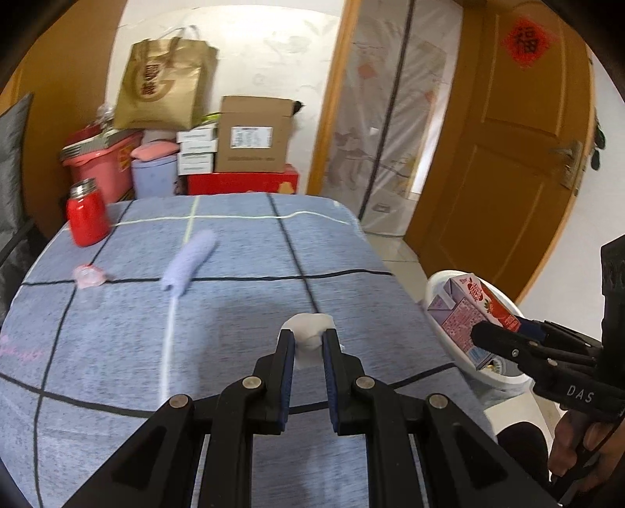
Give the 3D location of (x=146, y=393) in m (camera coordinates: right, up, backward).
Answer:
(-0.136, -0.100, -0.148)

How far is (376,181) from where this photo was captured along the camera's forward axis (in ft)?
4.442

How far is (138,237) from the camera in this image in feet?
1.017

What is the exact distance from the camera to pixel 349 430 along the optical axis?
0.065 meters

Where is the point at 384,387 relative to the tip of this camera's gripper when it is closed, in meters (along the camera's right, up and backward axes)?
(0.026, -0.005, 0.056)

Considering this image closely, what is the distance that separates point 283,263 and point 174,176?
0.644 meters

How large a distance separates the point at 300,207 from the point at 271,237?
12.7cm

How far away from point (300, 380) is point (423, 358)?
5.26 inches

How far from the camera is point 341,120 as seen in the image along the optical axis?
3.529 ft

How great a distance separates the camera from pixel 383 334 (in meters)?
0.248

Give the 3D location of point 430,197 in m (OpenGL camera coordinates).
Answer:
(0.760, 0.480, -1.321)

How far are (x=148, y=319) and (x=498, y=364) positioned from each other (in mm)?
448

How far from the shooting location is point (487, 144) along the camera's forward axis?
781mm

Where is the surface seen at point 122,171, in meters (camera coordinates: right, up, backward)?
(-0.637, 0.348, -0.578)

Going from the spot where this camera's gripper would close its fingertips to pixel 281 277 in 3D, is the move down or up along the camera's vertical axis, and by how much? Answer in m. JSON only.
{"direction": "up", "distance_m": 0.030}

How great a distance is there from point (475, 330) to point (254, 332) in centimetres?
19.3

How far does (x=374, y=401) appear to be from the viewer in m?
0.068

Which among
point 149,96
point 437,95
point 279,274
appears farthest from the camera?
point 437,95

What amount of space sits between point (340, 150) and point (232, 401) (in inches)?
53.00

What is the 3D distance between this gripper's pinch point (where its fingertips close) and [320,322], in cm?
1.0

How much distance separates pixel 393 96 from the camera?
3.325ft

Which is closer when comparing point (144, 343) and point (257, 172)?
point (144, 343)

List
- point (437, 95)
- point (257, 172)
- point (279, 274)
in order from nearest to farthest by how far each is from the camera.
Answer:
point (279, 274)
point (257, 172)
point (437, 95)

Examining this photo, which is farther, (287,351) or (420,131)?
(420,131)

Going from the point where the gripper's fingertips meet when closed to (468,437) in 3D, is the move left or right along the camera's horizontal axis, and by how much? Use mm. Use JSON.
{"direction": "right", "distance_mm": 45}

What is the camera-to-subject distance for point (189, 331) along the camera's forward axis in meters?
0.209

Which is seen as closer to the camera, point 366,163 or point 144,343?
point 144,343
